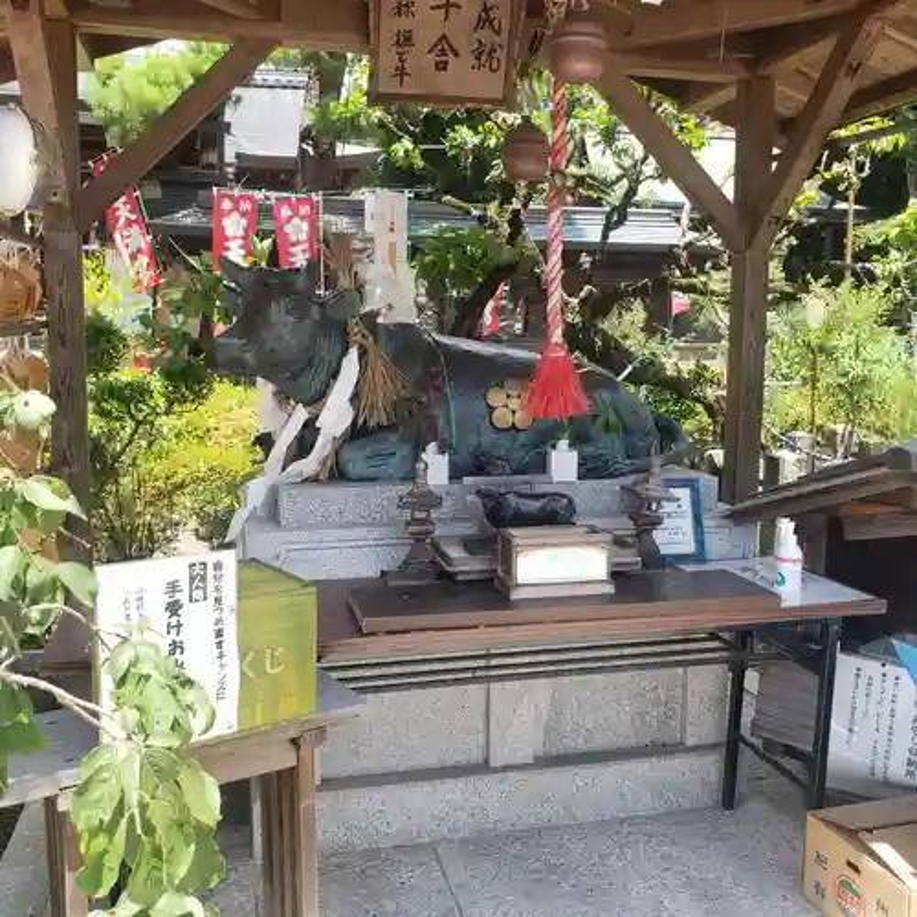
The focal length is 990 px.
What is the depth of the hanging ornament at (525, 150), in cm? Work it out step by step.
Edges: (525, 119), (525, 182)
Physical size: about 23.3 cm
Apparent size = 182 - 119 = 63 px
Distance = focal length * physical size / apparent size = 990 * 23.3 / 63 = 366.1 cm
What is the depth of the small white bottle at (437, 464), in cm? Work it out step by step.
Edges: (433, 442), (442, 486)
Physical size: about 17.6 cm
Apparent size = sqrt((442 - 433)^2 + (486 - 442)^2) = 45 px
Distance = focal length * physical size / apparent size = 990 * 17.6 / 45 = 387.2 cm
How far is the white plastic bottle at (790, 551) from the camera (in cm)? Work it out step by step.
Edges: (788, 518), (788, 594)
Physical size: about 28.0 cm
Apparent size = 594 - 518 = 76 px
Distance = focal length * physical size / apparent size = 990 * 28.0 / 76 = 364.7 cm
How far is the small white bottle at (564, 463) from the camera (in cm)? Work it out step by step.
Edges: (563, 439), (563, 482)
Physical size: about 17.6 cm
Apparent size = 482 - 439 = 43 px
Distance = focal length * physical size / apparent size = 990 * 17.6 / 43 = 405.2 cm
